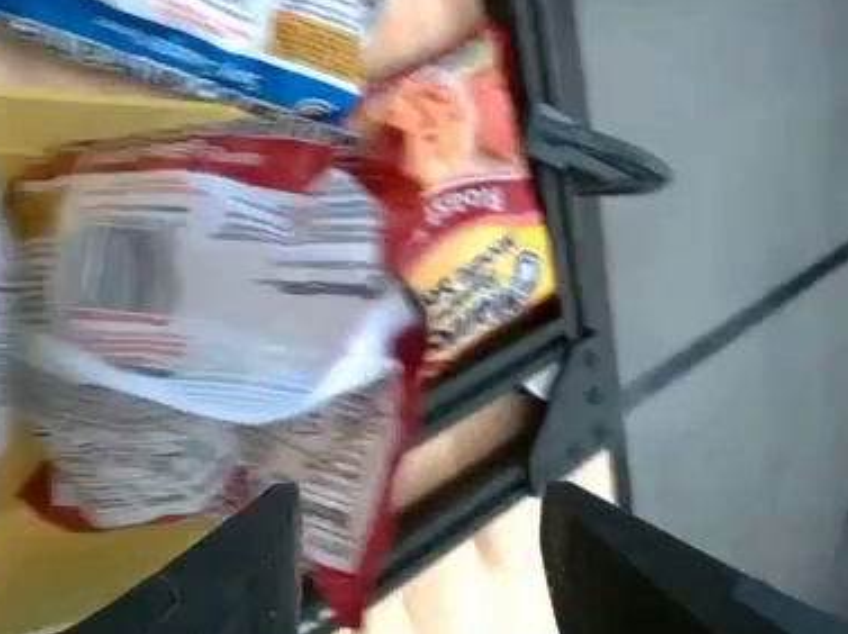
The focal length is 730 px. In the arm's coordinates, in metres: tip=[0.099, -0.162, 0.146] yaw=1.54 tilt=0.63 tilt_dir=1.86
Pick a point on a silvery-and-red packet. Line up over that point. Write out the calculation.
Silvery-and-red packet: at (210, 333)
Spot straight below the gripper: (272, 438)
Offset right in the image ~ -0.007 m
Offset up in the image ~ 0.021 m
Image right, in the arm's axes = (cos(yaw), sin(yaw)) = (cos(1.54), sin(1.54)) = (0.031, 1.000)
Image up, in the arm's axes = (-sin(yaw), cos(yaw)) = (-1.000, 0.031)
Move = offset right * image right + offset up * image up = -0.007 * (0.031, 1.000) + 0.021 * (-1.000, 0.031) = (-0.021, -0.006) m
Target = tip + move = (0.099, -0.162) + (-0.021, -0.006) = (0.078, -0.168) m
Length of the move = sqrt((-0.021)**2 + (-0.006)**2) = 0.022 m
Lined up already (within 0.02 m)? 0.022 >= 0.02, so no
